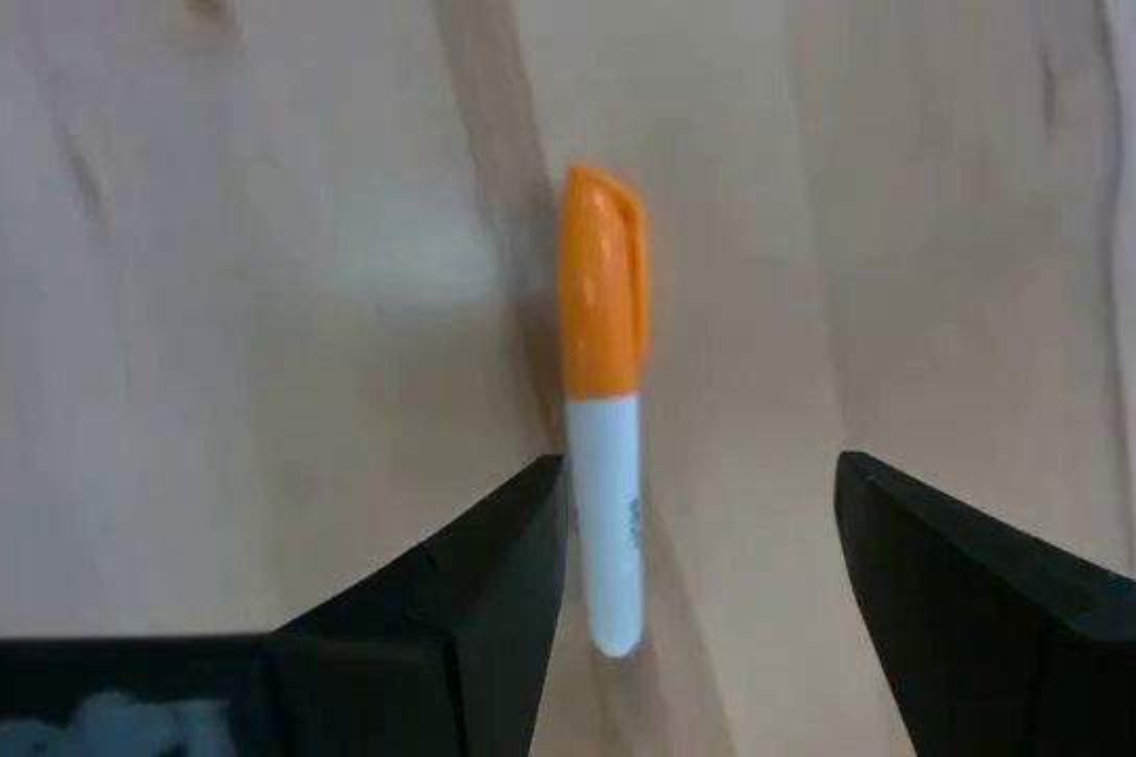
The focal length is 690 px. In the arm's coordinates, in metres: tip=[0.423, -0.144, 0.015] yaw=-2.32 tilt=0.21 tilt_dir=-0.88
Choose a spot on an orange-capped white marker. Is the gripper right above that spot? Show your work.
Orange-capped white marker: at (604, 421)
Going straight down, the gripper lands at: (703, 461)
Offset right in the picture ≈ -0.019 m
Offset up in the picture ≈ 0.010 m
Picture right, in the arm's axes = (cos(yaw), sin(yaw)) = (cos(-2.32), sin(-2.32)) = (-0.681, -0.732)
Picture up, in the arm's axes = (-sin(yaw), cos(yaw)) = (0.732, -0.681)
Move = offset right × picture right + offset up × picture up = -0.019 × (-0.681, -0.732) + 0.010 × (0.732, -0.681) = (0.020, 0.007) m
Goal = tip + move = (0.423, -0.144) + (0.020, 0.007) = (0.443, -0.137) m
Distance to move = √(0.020² + 0.007²) = 0.021 m
Lined up (within 0.02 m)? 0.021 ≥ 0.02, so no
